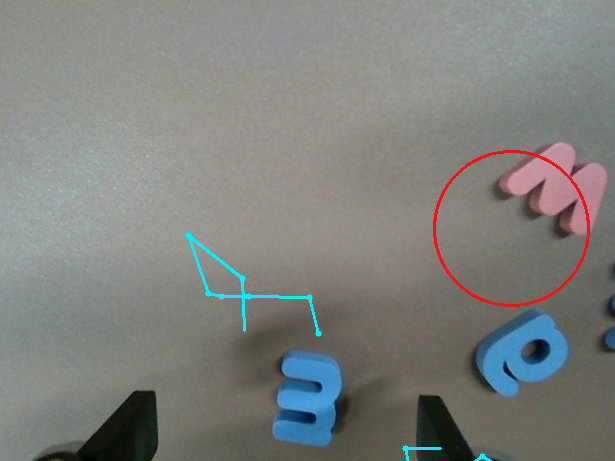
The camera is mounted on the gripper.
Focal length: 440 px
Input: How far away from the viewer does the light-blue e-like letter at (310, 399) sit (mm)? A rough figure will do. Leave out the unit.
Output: 172
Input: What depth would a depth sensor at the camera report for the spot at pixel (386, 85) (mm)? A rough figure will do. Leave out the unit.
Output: 161
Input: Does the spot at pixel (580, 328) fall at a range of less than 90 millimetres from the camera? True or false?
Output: False
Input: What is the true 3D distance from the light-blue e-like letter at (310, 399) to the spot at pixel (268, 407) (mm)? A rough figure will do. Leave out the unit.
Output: 21
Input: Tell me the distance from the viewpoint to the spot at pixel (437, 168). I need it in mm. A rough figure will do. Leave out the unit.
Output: 164
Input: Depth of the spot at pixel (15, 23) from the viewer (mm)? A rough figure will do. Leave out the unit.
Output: 164
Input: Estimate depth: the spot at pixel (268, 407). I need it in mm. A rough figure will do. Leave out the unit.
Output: 181
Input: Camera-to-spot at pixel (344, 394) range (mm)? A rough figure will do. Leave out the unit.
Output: 179
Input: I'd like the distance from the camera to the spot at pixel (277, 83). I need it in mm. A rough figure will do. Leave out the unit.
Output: 163
